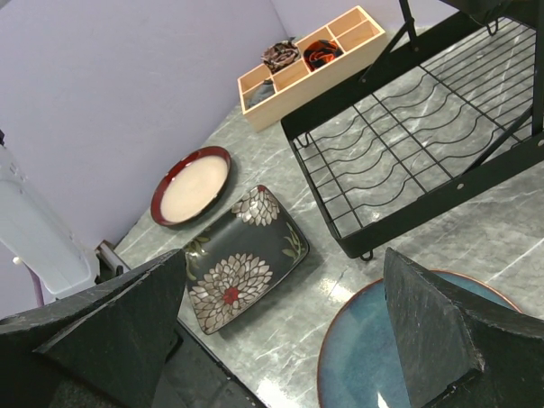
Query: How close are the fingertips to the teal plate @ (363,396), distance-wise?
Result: Approximately 27.7 cm
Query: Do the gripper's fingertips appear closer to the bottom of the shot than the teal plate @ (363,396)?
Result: No
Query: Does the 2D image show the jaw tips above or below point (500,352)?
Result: Above
